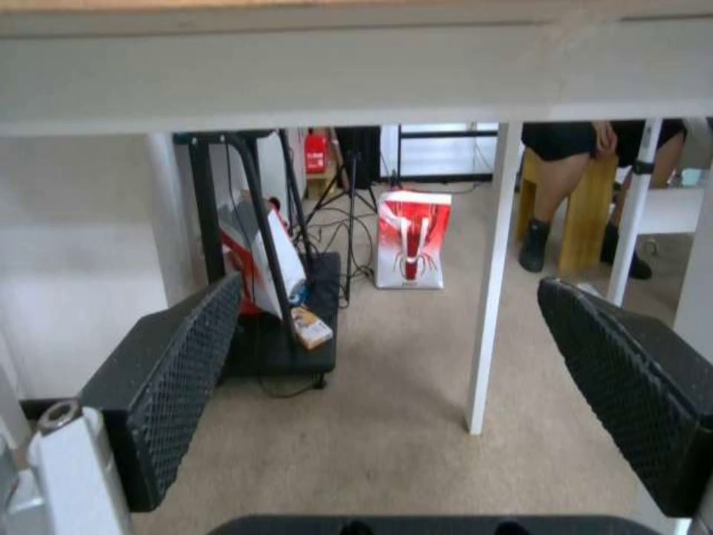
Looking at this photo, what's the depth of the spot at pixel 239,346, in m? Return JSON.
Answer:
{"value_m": 1.143}
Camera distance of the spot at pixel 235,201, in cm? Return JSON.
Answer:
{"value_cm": 131.6}
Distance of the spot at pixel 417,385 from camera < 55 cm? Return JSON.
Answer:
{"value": false}
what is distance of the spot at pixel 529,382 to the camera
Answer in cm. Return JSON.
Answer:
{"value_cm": 111.4}
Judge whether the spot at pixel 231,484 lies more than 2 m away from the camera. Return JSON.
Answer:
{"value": false}
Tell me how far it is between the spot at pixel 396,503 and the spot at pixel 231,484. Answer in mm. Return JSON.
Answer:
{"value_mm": 395}
